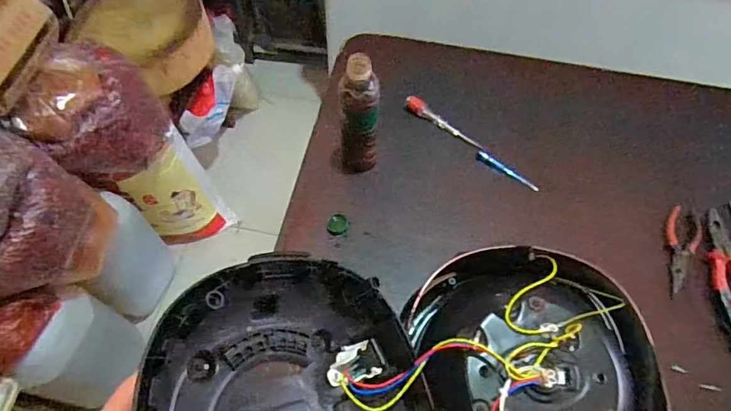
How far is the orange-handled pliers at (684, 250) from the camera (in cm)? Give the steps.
Opposite edges: (674, 206), (682, 288)
True size across the view ≈ 12.2 cm
Size in the image = √((682 − 674)² + (288 − 206)²) = 82 px
Focal length ≈ 480 px
Distance = focal length × true size / size in the image = 480 × 12.2 / 82 = 71.4 cm
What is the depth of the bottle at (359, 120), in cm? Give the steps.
Opposite edges: (359, 51), (359, 173)
True size across the view ≈ 17.7 cm
Size in the image = 173 − 51 = 122 px
Distance = focal length × true size / size in the image = 480 × 17.7 / 122 = 69.6 cm
